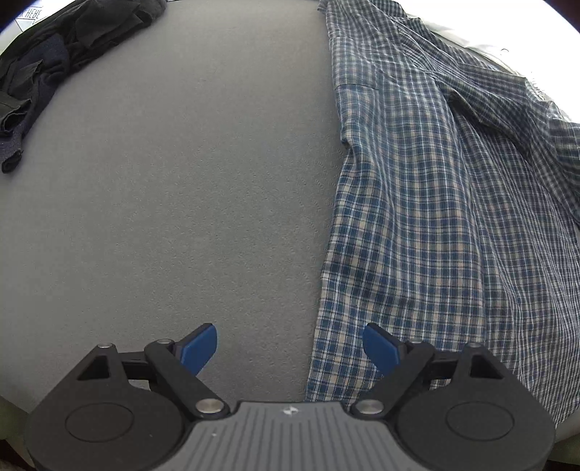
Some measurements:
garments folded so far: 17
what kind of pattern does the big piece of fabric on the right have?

a small check pattern

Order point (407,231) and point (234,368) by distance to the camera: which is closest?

Point (234,368)

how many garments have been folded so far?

17 garments

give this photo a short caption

checked cloth on a grey table

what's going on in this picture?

a checked piece of fabric or clothing is spread over a plain grey surface, with a black gripper with blue tips at the bottom and some dark cloth in the top left corner.

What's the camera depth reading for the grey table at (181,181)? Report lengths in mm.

199mm

